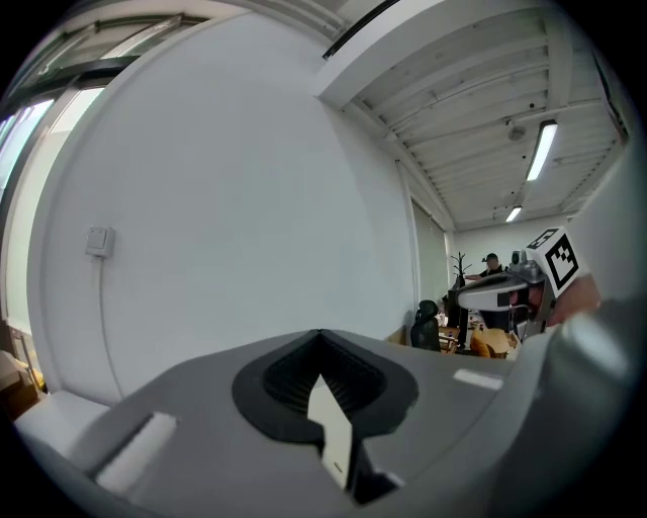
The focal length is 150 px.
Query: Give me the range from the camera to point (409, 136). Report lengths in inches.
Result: 50.3 in
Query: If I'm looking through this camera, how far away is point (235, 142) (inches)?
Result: 18.1 in
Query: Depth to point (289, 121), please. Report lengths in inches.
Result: 24.5 in
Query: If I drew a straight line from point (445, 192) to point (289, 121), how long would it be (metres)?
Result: 3.069 m
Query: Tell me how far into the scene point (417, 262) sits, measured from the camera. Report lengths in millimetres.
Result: 1368 mm
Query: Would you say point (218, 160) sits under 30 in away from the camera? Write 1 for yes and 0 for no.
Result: 1
